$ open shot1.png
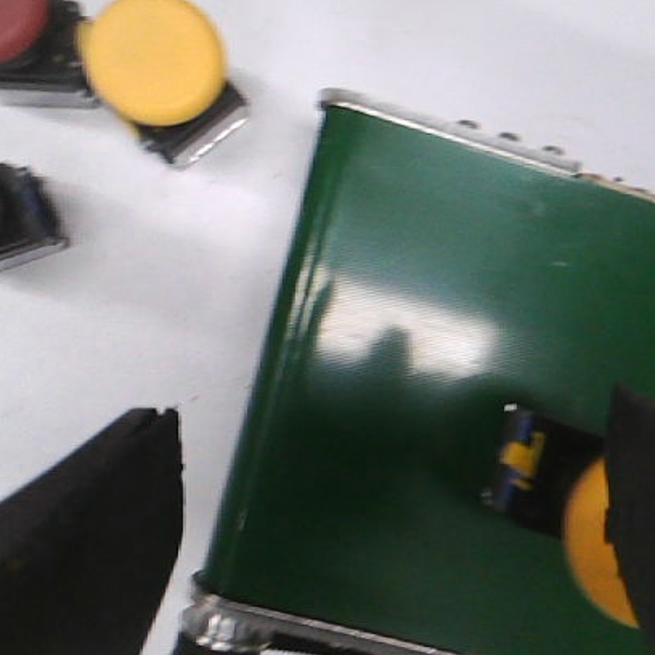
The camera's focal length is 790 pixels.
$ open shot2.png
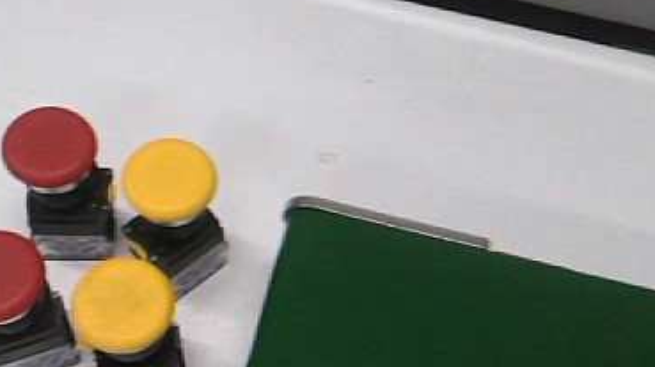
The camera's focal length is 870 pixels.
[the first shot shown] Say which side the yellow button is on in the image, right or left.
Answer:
left
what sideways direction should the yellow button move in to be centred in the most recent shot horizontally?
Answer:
right
